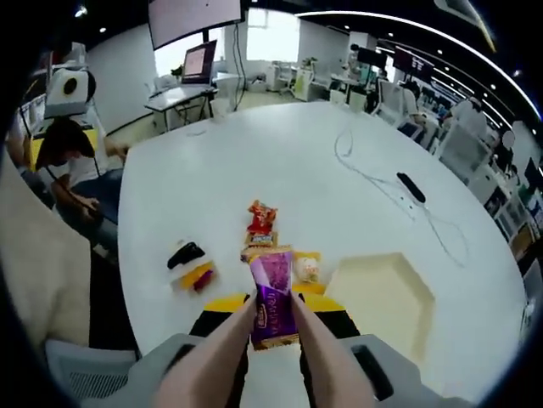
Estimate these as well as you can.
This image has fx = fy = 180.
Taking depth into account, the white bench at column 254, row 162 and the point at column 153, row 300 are 35.5 cm apart.
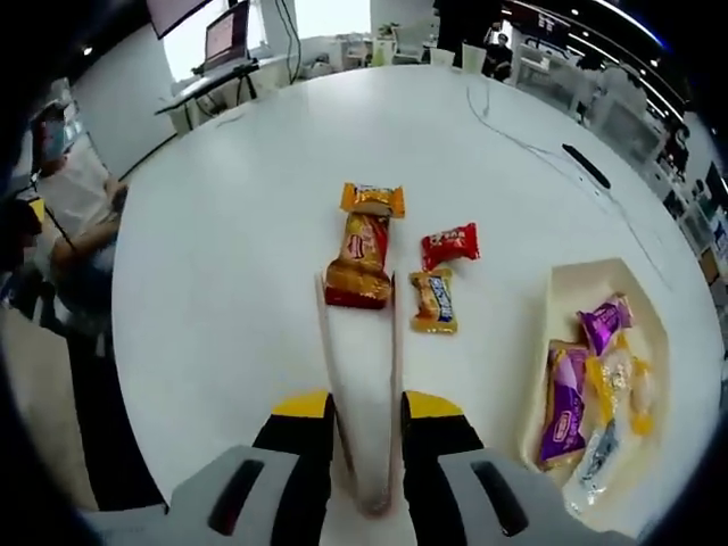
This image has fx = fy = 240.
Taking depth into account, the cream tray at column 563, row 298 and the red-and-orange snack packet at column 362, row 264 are 15.3 cm apart.
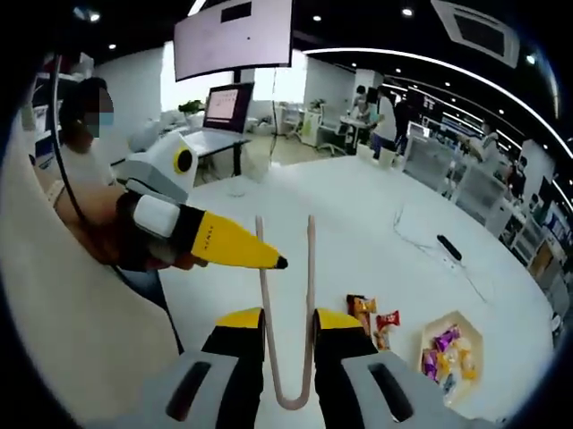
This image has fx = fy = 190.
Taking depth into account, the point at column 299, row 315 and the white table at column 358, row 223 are 31.1 cm apart.
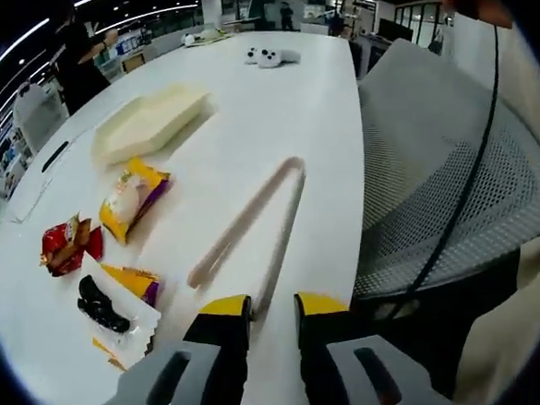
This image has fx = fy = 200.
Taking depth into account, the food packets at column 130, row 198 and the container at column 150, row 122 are 20.4 cm apart.
